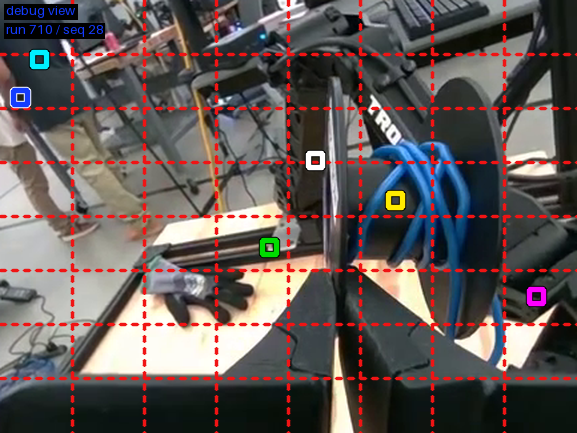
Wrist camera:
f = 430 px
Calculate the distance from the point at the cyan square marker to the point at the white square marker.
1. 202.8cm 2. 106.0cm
1. 202.8cm
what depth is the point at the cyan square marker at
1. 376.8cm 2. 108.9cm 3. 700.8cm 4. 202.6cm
4. 202.6cm
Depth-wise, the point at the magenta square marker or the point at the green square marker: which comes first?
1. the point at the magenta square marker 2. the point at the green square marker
1. the point at the magenta square marker
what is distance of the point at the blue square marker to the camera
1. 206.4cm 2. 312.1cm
1. 206.4cm
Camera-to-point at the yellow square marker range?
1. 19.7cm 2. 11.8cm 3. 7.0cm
2. 11.8cm
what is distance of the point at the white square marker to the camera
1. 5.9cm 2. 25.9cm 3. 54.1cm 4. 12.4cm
3. 54.1cm
